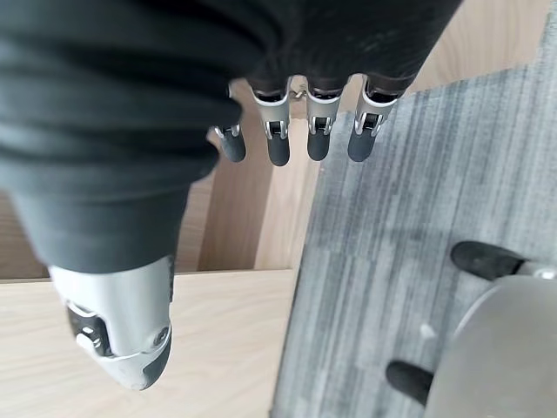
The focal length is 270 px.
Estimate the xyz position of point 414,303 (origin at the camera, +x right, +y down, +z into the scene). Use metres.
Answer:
(0.321, 0.175, 0.593)

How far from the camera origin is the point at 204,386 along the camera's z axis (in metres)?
0.539

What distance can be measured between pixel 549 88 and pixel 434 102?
18.9 cm

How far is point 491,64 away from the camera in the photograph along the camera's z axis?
45.6 centimetres

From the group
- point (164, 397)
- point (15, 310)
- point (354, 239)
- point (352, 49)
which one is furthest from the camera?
point (354, 239)

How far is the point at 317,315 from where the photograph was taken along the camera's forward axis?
0.729 m

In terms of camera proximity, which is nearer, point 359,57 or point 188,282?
point 359,57

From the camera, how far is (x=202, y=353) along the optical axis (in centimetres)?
52.5

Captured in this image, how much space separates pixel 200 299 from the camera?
501 millimetres

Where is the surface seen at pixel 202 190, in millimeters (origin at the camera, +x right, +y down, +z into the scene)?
(-193, -98, 841)

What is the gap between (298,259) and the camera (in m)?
0.768

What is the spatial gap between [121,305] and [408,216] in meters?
0.659

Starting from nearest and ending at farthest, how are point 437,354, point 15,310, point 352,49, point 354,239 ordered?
point 352,49 → point 15,310 → point 437,354 → point 354,239

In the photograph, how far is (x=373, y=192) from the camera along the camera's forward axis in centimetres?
66.9

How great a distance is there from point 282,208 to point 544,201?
1.702ft

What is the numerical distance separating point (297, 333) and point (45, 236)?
782mm

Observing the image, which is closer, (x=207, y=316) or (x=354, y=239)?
(x=207, y=316)

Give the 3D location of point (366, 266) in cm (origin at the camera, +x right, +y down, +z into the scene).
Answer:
(24.4, 10.8, 66.2)

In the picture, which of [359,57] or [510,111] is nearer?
[359,57]

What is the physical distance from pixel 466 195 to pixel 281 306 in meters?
0.493

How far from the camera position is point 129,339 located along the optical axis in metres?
0.065

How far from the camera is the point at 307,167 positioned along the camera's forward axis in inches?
28.51

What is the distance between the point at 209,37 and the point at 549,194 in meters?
0.678
